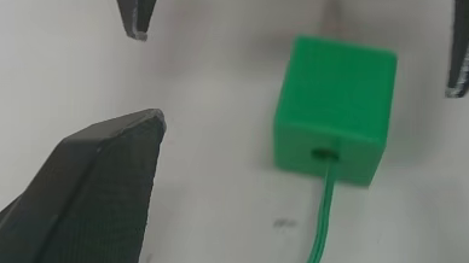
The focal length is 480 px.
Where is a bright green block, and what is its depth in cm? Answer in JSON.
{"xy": [334, 106], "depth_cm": 11.9}
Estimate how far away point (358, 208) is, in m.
0.13
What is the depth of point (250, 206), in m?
0.13
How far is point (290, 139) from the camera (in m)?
0.12
